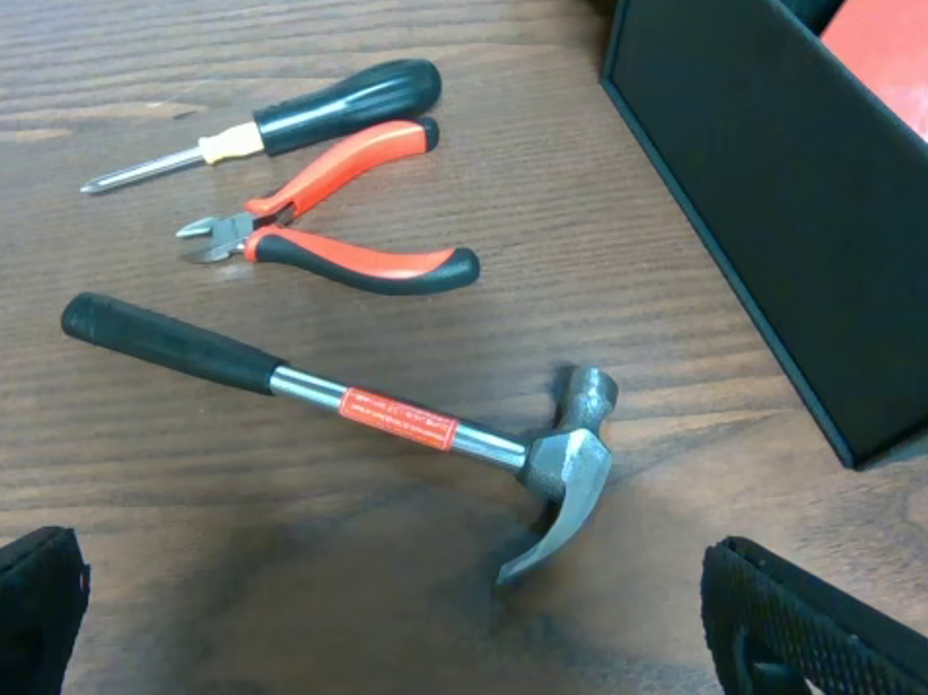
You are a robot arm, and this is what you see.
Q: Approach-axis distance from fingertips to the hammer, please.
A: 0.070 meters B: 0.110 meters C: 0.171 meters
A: A
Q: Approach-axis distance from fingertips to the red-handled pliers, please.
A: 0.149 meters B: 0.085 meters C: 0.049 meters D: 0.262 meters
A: A
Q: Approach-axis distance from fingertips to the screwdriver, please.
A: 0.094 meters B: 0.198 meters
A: B
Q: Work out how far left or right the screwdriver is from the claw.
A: left 0.003 meters
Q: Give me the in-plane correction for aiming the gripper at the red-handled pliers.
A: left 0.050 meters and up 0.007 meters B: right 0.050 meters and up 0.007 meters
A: A
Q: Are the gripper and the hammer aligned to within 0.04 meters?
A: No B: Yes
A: A
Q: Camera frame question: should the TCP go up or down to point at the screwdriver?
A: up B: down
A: A
